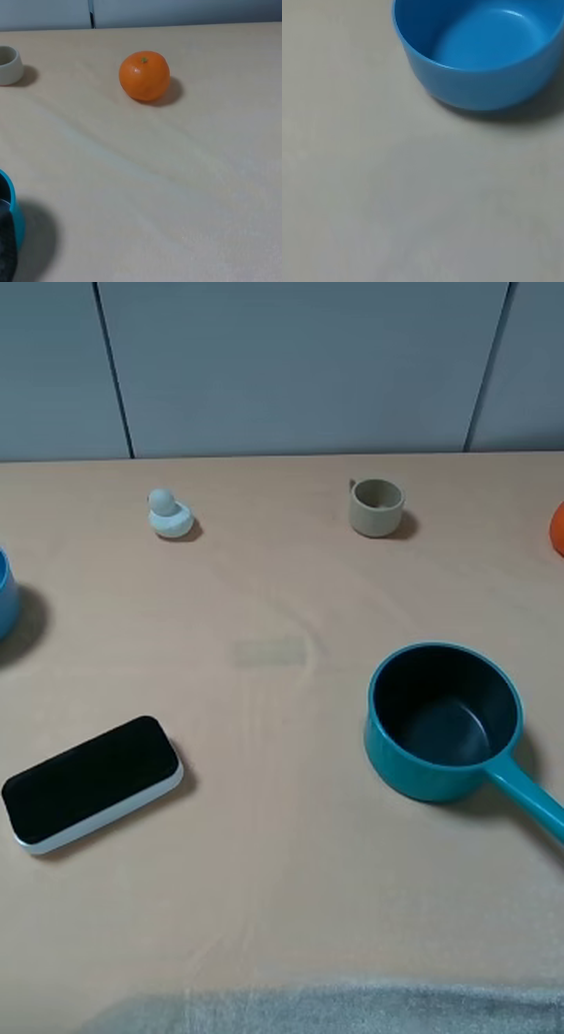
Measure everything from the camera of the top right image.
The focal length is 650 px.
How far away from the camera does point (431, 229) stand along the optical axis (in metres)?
0.394

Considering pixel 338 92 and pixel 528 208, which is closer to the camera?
pixel 528 208

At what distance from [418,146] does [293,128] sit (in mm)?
89

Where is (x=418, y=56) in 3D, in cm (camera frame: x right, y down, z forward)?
(-0.3, -5.1, 39.5)

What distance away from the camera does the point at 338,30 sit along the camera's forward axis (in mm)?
494

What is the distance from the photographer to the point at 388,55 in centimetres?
47.4

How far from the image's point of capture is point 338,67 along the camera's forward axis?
474 mm

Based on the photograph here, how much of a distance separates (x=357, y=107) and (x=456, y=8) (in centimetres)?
10.4

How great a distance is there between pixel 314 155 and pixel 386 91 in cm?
6.6

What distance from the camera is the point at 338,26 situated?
0.496 meters

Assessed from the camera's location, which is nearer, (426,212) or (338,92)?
(426,212)

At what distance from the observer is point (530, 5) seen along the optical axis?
18.33 inches

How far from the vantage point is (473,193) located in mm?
403

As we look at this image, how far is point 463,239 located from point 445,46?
0.496 ft

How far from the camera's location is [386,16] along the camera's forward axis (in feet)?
1.626

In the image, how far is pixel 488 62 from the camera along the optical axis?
456mm

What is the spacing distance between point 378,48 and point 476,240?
0.557 ft

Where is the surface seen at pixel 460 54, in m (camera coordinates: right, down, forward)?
(0.027, -0.062, 0.464)

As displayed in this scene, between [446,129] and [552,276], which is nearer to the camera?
[552,276]

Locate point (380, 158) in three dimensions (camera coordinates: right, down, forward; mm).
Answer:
(-28, 11, 428)

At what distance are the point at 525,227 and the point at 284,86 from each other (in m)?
0.202
